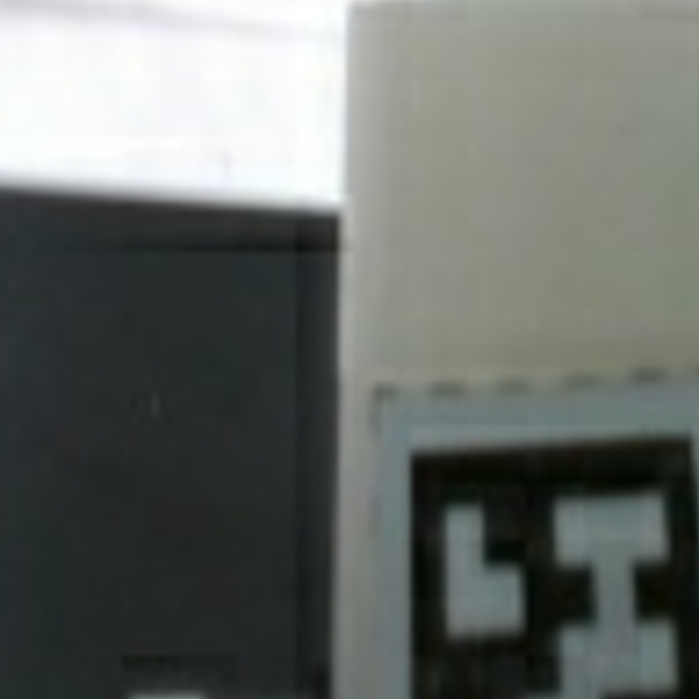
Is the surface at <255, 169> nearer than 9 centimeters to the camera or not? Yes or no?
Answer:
No
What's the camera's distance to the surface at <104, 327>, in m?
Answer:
It's about 0.226 meters away.
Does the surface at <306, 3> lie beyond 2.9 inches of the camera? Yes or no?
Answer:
Yes
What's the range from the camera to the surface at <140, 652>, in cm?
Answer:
It's 29.7 centimeters away.
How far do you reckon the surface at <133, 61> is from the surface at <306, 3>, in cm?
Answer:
I get 2.2 centimeters.
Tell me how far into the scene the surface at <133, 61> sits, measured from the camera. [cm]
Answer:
That's 14.4 centimeters.
